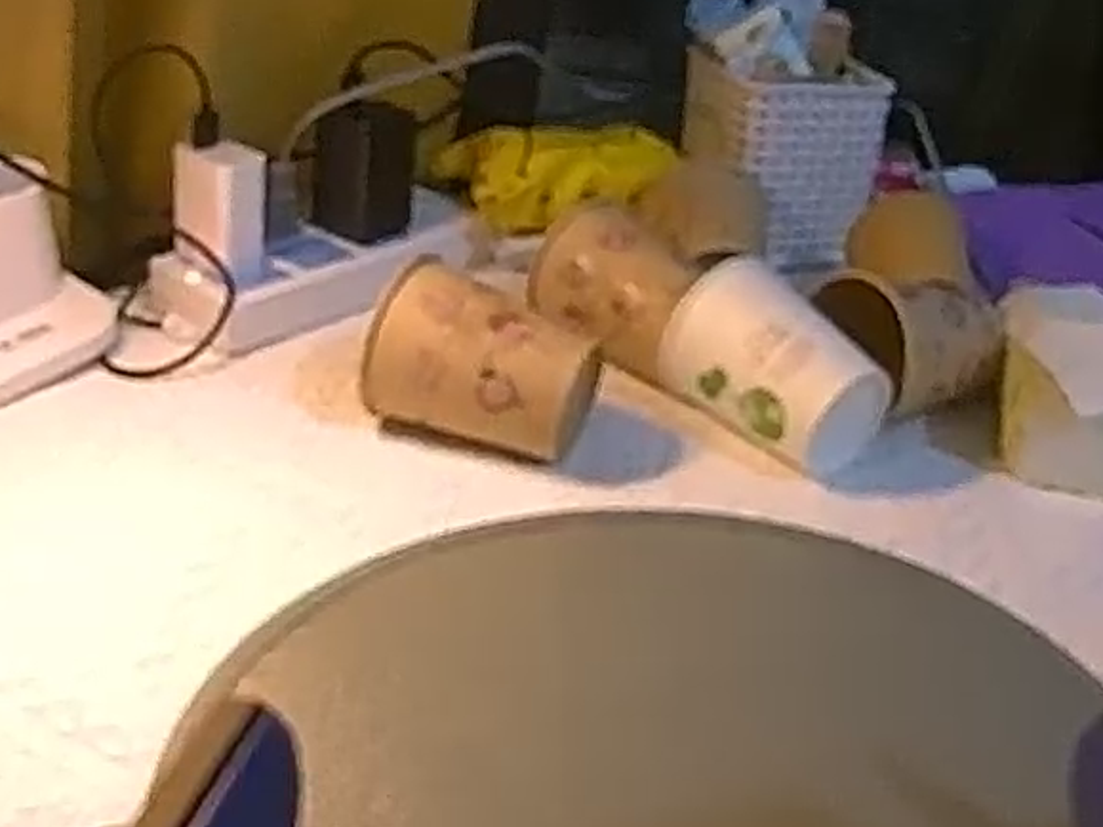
- Is the list [the white cup at <753, 351>, the brown paper cup at <456, 361>] already sorted by image x from largest to smallest, with x growing rightward?
- Yes.
- If I'm facing the camera, should I look to my right or left of the brown paper cup at <456, 361> to find the white cup at <753, 351>?
- Left.
- Which side border of the image, right or left, has more space between it and the white perforated basket at <804, 136>?
- Left.
- Does a leftward nudge carry the white perforated basket at <804, 136> away from the centre or toward the centre of the image?
- Toward the centre.
